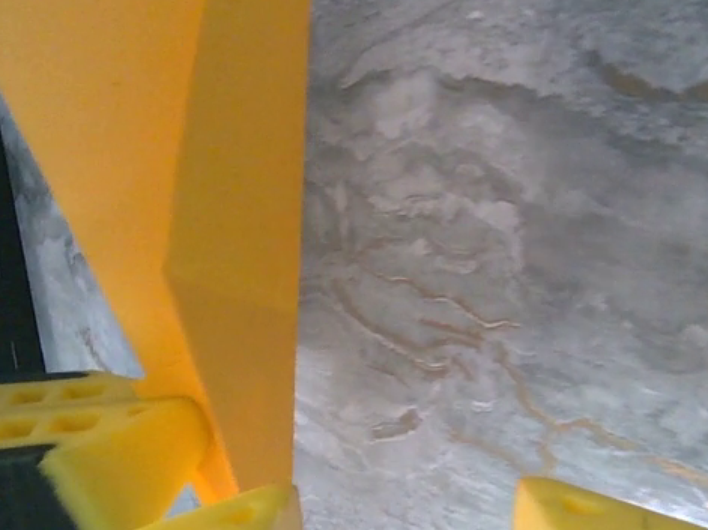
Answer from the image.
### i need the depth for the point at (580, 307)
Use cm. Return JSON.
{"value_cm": 12.3}

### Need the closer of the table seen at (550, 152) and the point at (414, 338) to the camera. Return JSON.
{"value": "table seen at (550, 152)"}

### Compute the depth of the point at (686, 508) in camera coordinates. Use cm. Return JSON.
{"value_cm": 10.9}

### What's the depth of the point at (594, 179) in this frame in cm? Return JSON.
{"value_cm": 11.8}

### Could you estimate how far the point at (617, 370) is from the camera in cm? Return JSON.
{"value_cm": 11.8}

